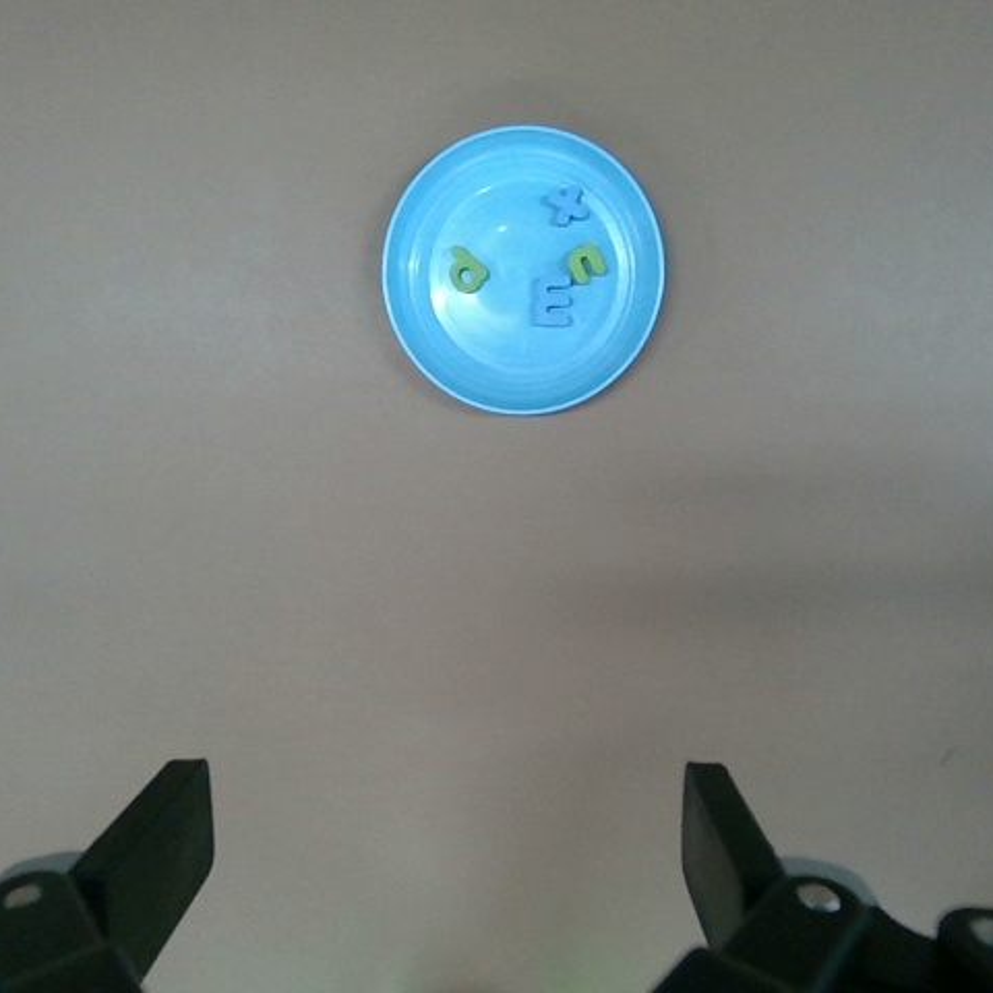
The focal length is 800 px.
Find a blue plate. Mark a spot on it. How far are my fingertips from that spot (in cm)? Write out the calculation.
Where the fingertips would meet: pixel (446, 808), depth ≈ 16.4 cm
Blue plate: pixel (524, 253), depth ≈ 58.3 cm
Forward = object depth - fingertip depth = 58.3 - 16.4 = 41.9 cm
Right of the fingertips ≈ 3.0 cm
Down from the fingertips ≈ -24.5 cm
Distance = √(forward² + right² + down²) = √(41.9² + 3.0² + (-24.5)²) = 48.6 cm
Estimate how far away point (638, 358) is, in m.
0.597
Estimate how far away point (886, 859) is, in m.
0.656
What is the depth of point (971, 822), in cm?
65.0
